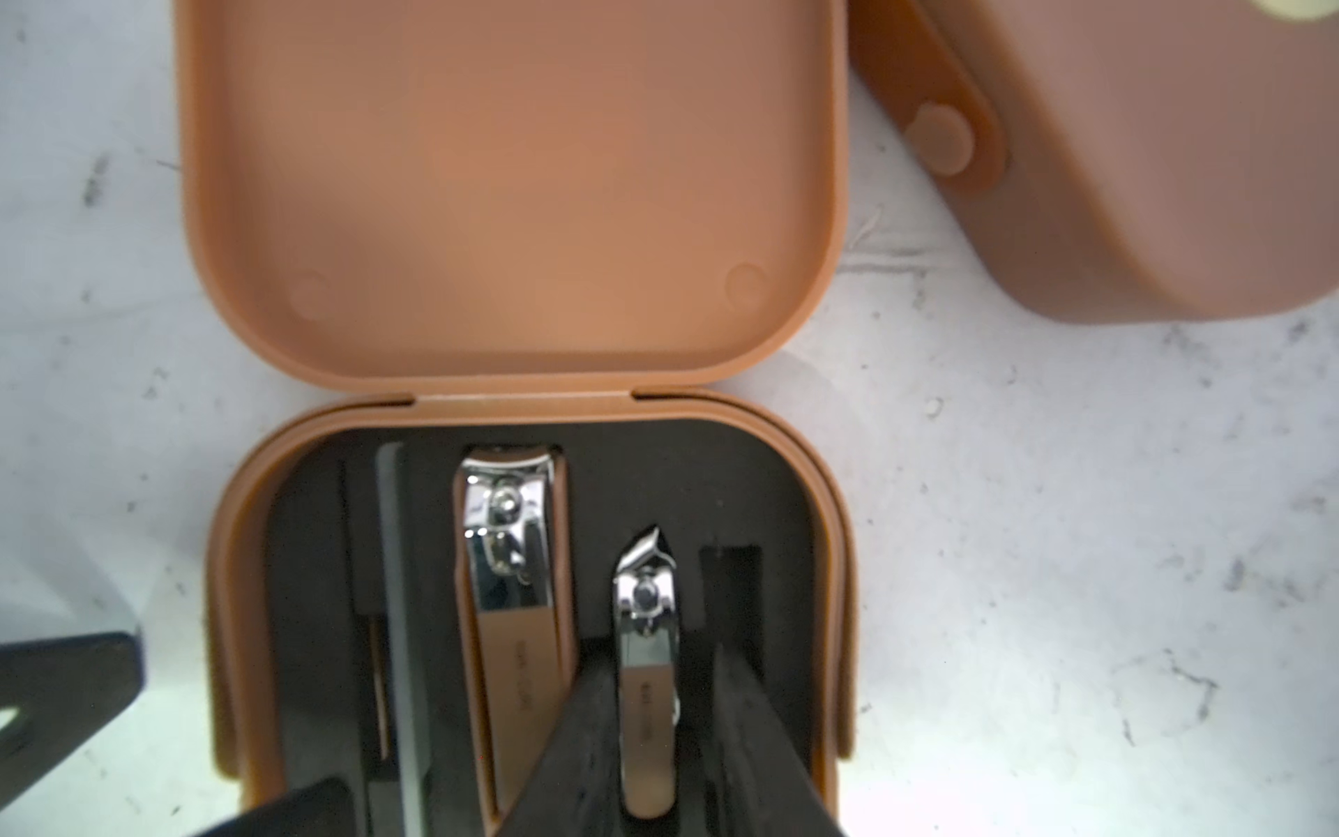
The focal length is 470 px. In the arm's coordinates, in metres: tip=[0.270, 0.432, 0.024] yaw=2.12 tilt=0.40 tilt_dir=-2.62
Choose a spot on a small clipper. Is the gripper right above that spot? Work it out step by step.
Small clipper: at (646, 681)
Where the gripper would land: (664, 678)
Offset right in the image ~ -0.003 m
Offset up in the image ~ 0.004 m
Image right, in the arm's axes = (cos(yaw), sin(yaw)) = (cos(2.12), sin(2.12)) = (-0.522, 0.853)
Image up, in the arm's axes = (-sin(yaw), cos(yaw)) = (-0.853, -0.522)
Move = offset right * image right + offset up * image up = -0.003 * (-0.522, 0.853) + 0.004 * (-0.853, -0.522) = (-0.002, -0.005) m
Target = tip + move = (0.270, 0.432) + (-0.002, -0.005) = (0.268, 0.427) m
Length of the move = sqrt((-0.002)**2 + (-0.005)**2) = 0.005 m
Lined up (within 0.02 m)? 0.005 < 0.02, so yes
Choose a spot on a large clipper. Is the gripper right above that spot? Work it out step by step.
Large clipper: at (515, 601)
Where the gripper would land: (664, 678)
Offset right in the image ~ -0.026 m
Offset up in the image ~ 0.021 m
Image right, in the arm's axes = (cos(yaw), sin(yaw)) = (cos(2.12), sin(2.12)) = (-0.522, 0.853)
Image up, in the arm's axes = (-sin(yaw), cos(yaw)) = (-0.853, -0.522)
Move = offset right * image right + offset up * image up = -0.026 * (-0.522, 0.853) + 0.021 * (-0.853, -0.522) = (-0.004, -0.033) m
Target = tip + move = (0.270, 0.432) + (-0.004, -0.033) = (0.266, 0.399) m
Length of the move = sqrt((-0.004)**2 + (-0.033)**2) = 0.033 m
Lined up (within 0.02 m)? 0.033 >= 0.02, so no
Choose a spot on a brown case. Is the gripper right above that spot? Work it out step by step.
Brown case: at (507, 182)
Where the gripper would land: (664, 678)
Offset right in the image ~ -0.029 m
Offset up in the image ~ 0.089 m
Image right, in the arm's axes = (cos(yaw), sin(yaw)) = (cos(2.12), sin(2.12)) = (-0.522, 0.853)
Image up, in the arm's axes = (-sin(yaw), cos(yaw)) = (-0.853, -0.522)
Move = offset right * image right + offset up * image up = -0.029 * (-0.522, 0.853) + 0.089 * (-0.853, -0.522) = (-0.061, -0.071) m
Target = tip + move = (0.270, 0.432) + (-0.061, -0.071) = (0.209, 0.361) m
Length of the move = sqrt((-0.061)**2 + (-0.071)**2) = 0.094 m
Lined up (within 0.02 m)? 0.094 >= 0.02, so no
